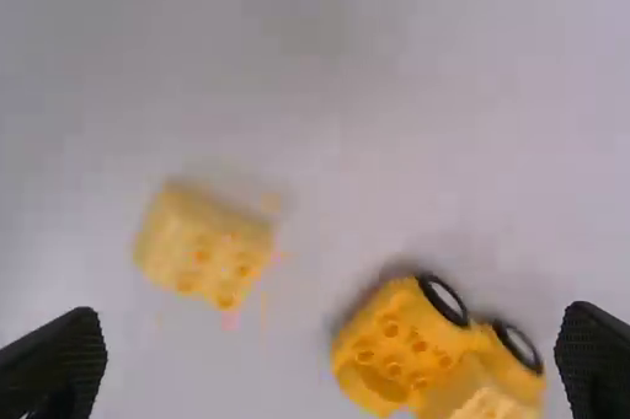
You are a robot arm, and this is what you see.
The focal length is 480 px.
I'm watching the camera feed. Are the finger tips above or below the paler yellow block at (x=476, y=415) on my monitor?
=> In the picture, the finger tips are above the paler yellow block at (x=476, y=415).
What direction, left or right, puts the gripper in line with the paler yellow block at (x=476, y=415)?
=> Looks like right.
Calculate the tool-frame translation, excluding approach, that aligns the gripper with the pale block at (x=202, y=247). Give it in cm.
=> The in-plane displacement from the gripper axis to the pale block at (x=202, y=247) amounts to 4.4 cm to the left and 2.7 cm down.
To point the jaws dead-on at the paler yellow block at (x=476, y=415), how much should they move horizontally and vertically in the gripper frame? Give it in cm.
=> Move 5.7 cm to the right and 10.1 cm down.
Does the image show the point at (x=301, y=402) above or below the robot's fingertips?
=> In the image, the point at (x=301, y=402) is below the robot's fingertips.
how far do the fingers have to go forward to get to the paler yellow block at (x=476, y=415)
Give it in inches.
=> Approximately 2.1 in.
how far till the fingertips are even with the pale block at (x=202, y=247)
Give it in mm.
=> 64 mm in the pointing direction.
